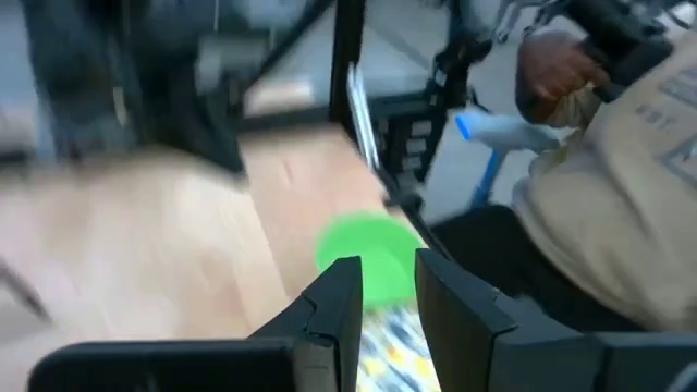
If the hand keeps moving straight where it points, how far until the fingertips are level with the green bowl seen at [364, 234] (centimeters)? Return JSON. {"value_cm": 28}
